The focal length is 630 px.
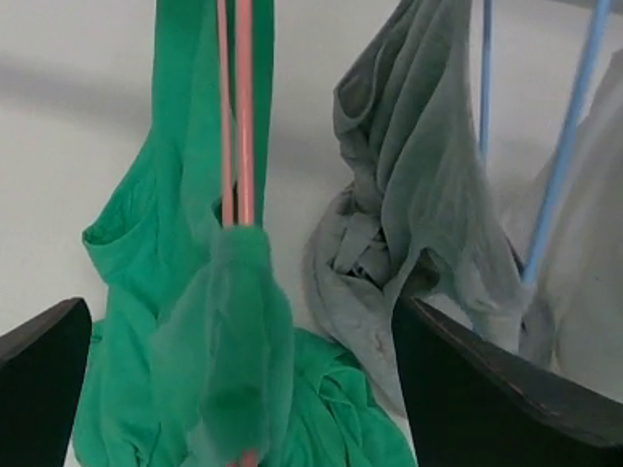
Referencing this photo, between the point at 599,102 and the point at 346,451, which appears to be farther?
the point at 346,451

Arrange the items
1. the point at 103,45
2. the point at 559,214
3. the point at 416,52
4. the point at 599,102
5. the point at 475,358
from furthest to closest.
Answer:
the point at 103,45, the point at 559,214, the point at 599,102, the point at 416,52, the point at 475,358

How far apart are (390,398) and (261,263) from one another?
1.216ft

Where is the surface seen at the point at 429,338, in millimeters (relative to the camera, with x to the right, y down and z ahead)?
(22, 20, 125)

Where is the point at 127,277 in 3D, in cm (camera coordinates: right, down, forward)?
(-13.1, 3.1, 43.6)

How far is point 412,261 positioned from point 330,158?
205 millimetres

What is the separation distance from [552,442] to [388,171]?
0.399 m

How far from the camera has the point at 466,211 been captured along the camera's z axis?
264 mm

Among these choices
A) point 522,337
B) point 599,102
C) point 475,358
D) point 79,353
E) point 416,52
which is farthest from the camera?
point 522,337

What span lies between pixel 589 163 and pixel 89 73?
45.9cm

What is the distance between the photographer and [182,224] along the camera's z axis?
0.406 meters

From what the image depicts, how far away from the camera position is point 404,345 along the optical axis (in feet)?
0.469

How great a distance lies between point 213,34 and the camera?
1.039 ft

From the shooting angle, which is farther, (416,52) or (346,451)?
(346,451)

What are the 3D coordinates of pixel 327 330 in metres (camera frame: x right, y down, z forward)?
(0.012, 0.080, 0.517)

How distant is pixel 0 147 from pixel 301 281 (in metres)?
0.318

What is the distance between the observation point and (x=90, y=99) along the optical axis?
1.984 ft

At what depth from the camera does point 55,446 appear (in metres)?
0.120

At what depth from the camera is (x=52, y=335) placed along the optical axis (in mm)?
118

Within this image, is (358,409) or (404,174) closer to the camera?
(404,174)

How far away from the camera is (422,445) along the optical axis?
0.131 metres

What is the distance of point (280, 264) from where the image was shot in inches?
22.26

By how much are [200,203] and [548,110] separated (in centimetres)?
44.4
